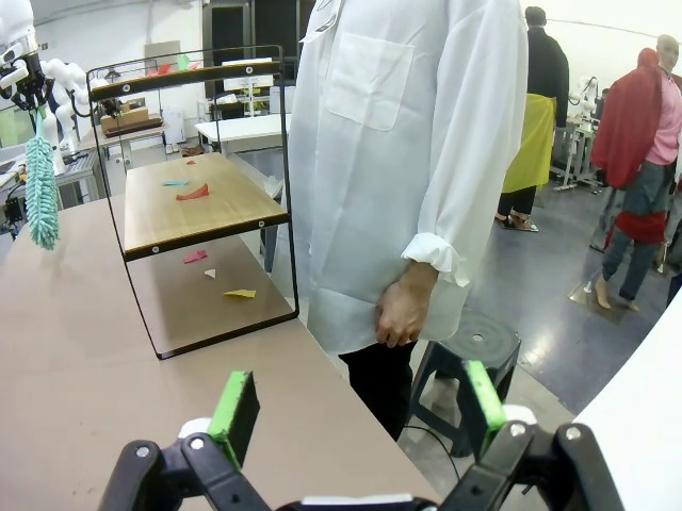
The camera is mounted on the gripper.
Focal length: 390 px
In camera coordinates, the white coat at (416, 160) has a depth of fifty-five centimetres.
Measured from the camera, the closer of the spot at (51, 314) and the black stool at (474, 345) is the spot at (51, 314).
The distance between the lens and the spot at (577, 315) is one hundred eighty-three centimetres.
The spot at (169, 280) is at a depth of sixty-three centimetres.
